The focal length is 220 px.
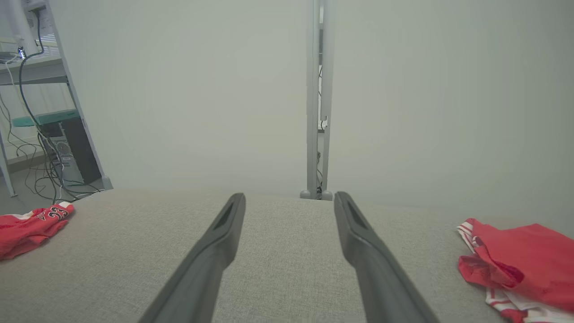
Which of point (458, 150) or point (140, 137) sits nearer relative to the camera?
point (458, 150)

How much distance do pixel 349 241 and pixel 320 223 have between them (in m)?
0.299

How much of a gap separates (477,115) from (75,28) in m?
1.365

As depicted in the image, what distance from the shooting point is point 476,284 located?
249 millimetres

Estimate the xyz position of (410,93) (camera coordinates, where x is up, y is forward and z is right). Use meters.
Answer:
(0.237, 0.605, 0.342)

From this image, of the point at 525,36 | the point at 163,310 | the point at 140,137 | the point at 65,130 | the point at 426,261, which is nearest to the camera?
the point at 163,310

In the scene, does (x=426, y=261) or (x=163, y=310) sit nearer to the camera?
(x=163, y=310)

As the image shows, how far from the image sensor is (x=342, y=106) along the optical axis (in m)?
0.668

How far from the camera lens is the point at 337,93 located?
0.658 metres

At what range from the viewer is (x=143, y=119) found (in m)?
0.853

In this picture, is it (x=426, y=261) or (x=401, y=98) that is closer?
(x=426, y=261)

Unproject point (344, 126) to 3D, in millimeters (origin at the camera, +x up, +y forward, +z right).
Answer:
(164, 691, 179)

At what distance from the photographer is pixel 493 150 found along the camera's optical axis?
1.964 ft

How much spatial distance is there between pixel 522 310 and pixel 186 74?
919 mm

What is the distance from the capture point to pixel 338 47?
0.612 m

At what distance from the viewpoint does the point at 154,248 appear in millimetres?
322

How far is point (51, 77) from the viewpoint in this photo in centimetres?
98.7

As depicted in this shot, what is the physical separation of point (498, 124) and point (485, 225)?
0.431 m

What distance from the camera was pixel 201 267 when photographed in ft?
0.221

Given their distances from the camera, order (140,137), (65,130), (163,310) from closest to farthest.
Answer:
(163,310) → (140,137) → (65,130)

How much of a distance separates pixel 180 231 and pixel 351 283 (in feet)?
0.895

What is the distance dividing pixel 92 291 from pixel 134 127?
2.650 feet

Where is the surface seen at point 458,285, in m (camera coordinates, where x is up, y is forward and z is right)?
(-0.123, 0.248, 0.197)
